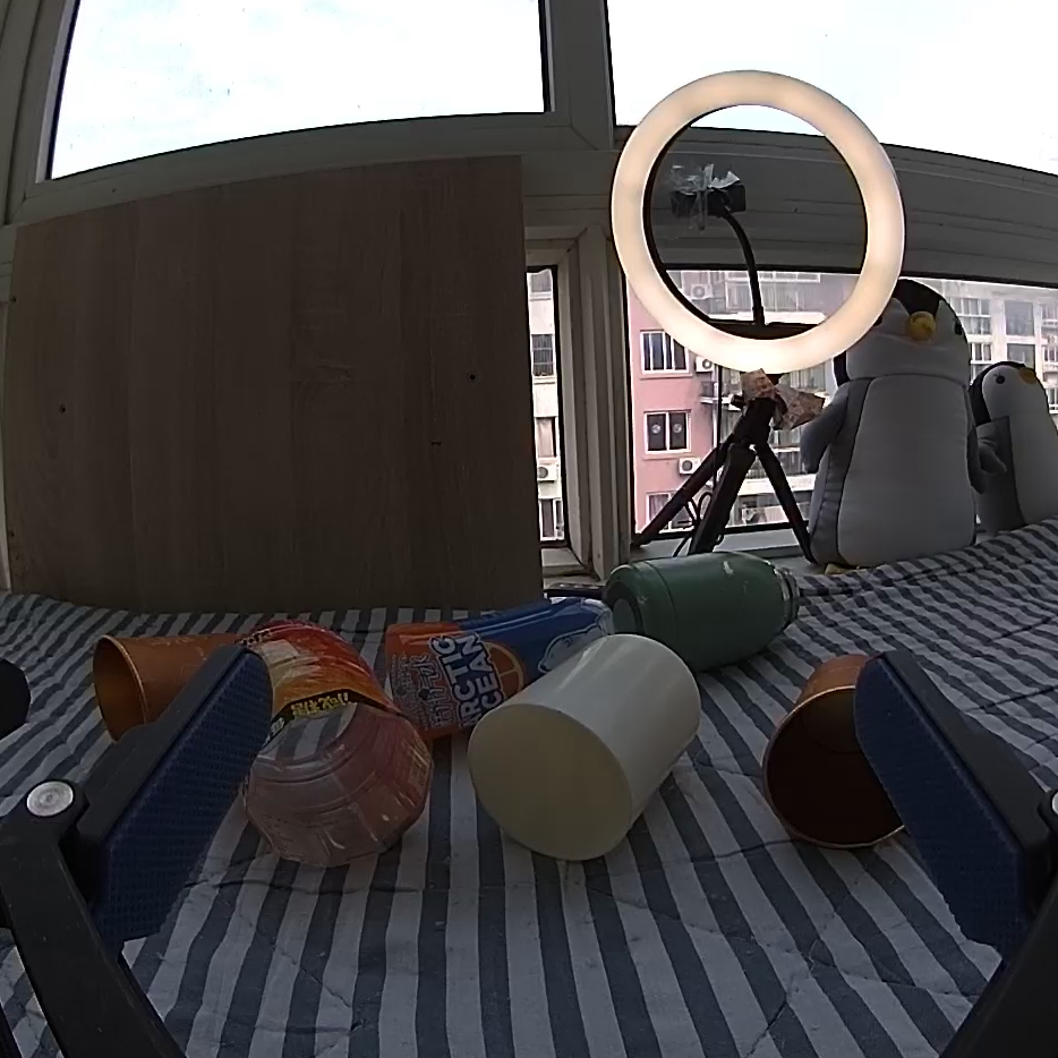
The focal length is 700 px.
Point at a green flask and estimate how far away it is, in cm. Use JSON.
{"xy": [710, 606], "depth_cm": 41.0}
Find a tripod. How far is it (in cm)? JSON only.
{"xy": [748, 443], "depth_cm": 59.9}
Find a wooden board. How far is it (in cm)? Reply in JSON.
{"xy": [270, 392], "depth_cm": 57.0}
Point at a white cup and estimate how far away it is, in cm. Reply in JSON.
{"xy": [571, 754], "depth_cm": 24.0}
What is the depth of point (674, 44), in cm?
66.0
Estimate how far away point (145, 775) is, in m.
0.07
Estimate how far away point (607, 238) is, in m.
0.64
